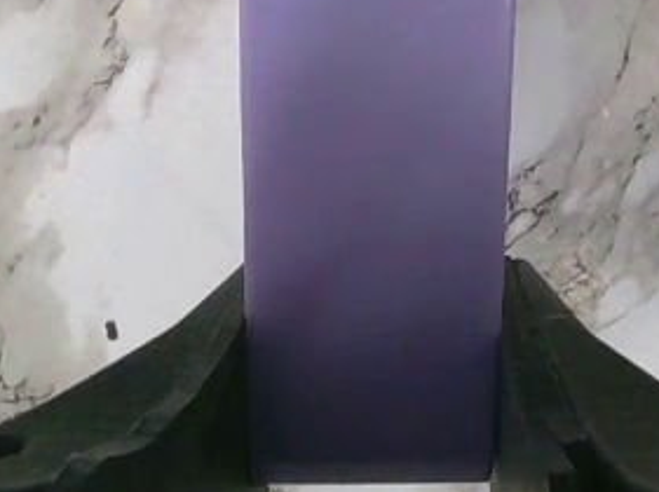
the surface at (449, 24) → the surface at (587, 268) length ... 114 mm
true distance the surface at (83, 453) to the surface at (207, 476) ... 22 mm
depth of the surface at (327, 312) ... 116 mm
